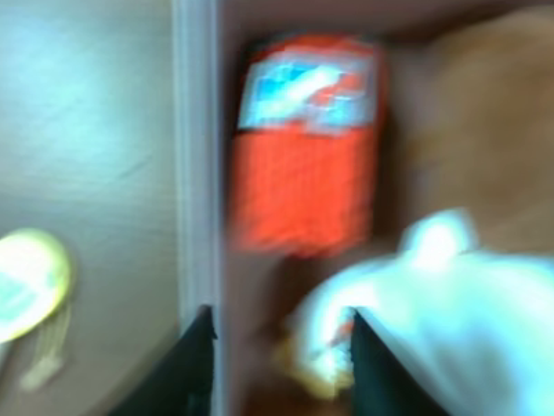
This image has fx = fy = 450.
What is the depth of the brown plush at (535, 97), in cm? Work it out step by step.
True size ≈ 9.4 cm
Opposite edges: (535, 7), (535, 253)
Size in the image = 253 - 7 = 246 px
Distance from the camera = focal length × true size / size in the image = 450 × 9.4 / 246 = 17.2 cm
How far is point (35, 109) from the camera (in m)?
0.251
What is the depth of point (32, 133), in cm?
25.1
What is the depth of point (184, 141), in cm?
24.7
